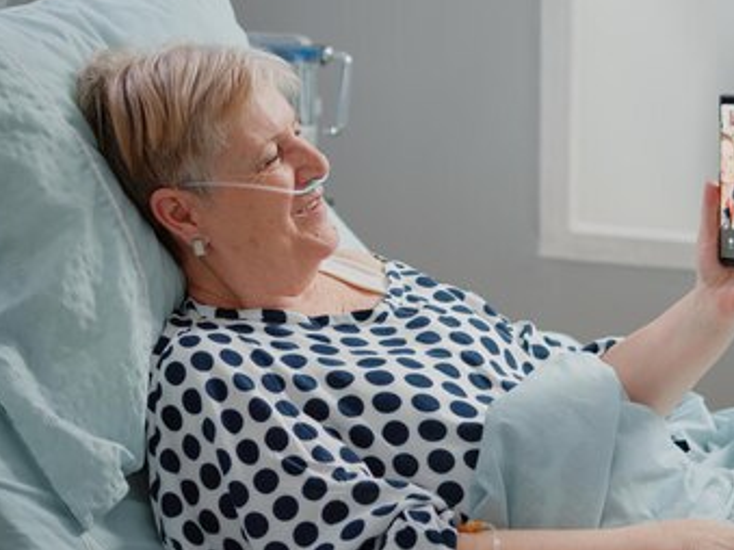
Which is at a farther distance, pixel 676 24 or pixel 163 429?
pixel 676 24

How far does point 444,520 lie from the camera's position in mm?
1582

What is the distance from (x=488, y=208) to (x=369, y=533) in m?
1.82

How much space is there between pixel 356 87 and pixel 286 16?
7.9 inches

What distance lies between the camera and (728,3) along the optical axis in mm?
3119

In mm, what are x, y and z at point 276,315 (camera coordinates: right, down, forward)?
(-92, 41, 1764)

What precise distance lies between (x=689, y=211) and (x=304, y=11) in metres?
0.84

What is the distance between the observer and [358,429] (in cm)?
165

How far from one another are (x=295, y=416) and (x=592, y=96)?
1.79m

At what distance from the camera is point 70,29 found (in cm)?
185

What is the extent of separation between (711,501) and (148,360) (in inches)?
23.2

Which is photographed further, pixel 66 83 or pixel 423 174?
pixel 423 174

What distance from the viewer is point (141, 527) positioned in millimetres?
1684

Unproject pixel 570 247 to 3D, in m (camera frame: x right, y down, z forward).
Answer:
(0.39, -0.05, 3.28)

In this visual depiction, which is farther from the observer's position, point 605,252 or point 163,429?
point 605,252

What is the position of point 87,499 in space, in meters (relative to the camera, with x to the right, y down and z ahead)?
(-0.25, 0.20, 1.59)

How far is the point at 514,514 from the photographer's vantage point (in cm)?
167

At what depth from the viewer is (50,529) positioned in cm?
157

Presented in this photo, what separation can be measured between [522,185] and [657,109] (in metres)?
0.29

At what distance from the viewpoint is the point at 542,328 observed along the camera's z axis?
3.33m

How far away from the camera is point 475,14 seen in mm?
3235
